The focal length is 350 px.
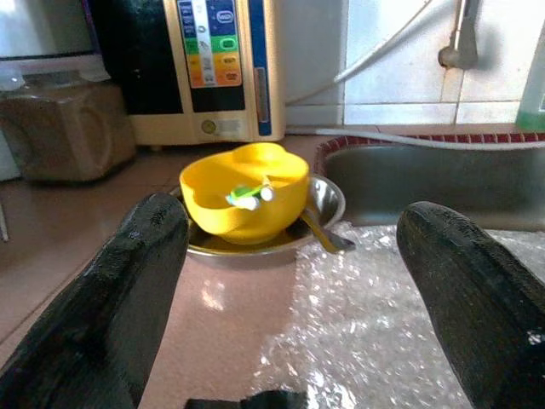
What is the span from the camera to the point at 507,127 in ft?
1.844

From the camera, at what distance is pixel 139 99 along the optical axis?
0.466 metres

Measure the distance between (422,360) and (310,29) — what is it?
0.533m

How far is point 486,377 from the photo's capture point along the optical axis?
66 mm

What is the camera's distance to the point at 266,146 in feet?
1.133

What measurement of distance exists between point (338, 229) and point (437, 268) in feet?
0.529

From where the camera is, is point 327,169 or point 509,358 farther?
point 327,169

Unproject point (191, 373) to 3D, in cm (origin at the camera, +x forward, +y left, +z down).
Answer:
(18.7, 4.5, 9.2)

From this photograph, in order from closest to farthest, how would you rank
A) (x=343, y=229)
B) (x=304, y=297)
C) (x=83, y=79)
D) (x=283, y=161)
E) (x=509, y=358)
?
(x=509, y=358), (x=304, y=297), (x=343, y=229), (x=283, y=161), (x=83, y=79)

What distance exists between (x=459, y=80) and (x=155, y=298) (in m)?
0.634

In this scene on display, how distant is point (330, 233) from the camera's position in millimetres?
238

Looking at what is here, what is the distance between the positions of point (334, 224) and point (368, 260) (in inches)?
2.15

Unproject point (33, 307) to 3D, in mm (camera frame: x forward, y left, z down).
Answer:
(242, 170, 73)

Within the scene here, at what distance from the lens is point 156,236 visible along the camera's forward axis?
7.9 centimetres

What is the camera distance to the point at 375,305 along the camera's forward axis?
0.602 feet

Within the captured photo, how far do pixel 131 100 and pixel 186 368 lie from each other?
0.389 metres

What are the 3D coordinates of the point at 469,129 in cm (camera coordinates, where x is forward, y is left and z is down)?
(56.4, -32.0, -12.2)

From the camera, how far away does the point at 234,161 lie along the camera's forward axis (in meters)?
0.341

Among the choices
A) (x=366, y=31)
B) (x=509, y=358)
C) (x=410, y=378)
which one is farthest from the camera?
(x=366, y=31)

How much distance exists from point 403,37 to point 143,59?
0.396m

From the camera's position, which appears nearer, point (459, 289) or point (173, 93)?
point (459, 289)

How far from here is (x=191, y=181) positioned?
297 millimetres
